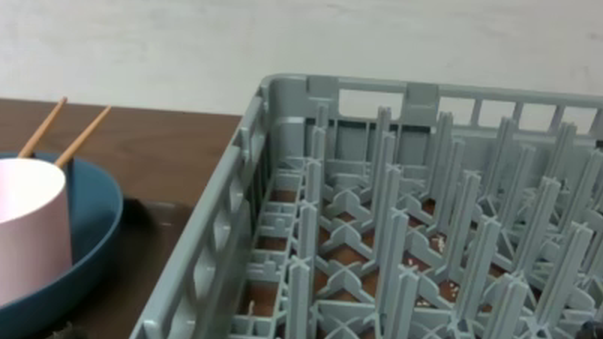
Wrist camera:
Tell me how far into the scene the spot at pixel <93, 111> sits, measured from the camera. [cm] 62 centimeters.
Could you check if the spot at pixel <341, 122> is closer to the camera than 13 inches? No.
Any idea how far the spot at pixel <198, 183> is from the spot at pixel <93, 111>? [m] 0.23 meters.
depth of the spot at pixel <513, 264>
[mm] 356 millimeters.
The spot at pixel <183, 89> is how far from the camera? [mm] 616 millimeters.
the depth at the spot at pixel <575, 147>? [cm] 44 centimeters.
